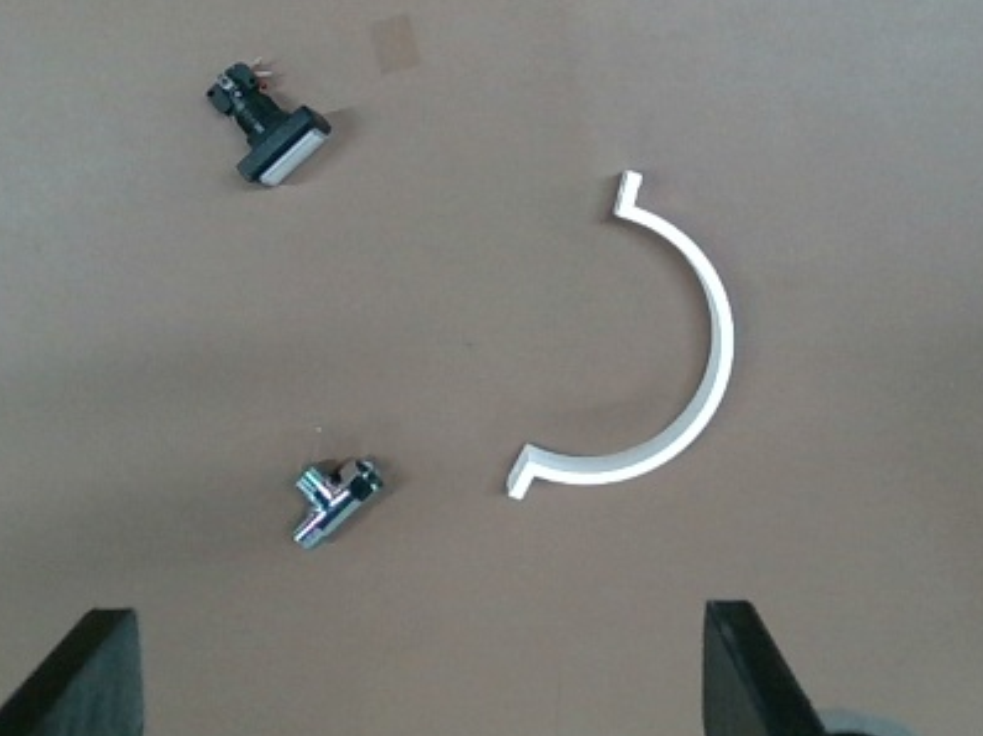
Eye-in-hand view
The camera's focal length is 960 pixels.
the white curved strip sideways correction	Right: 0.038 metres.
tool tip to the white curved strip along axis	0.371 metres.
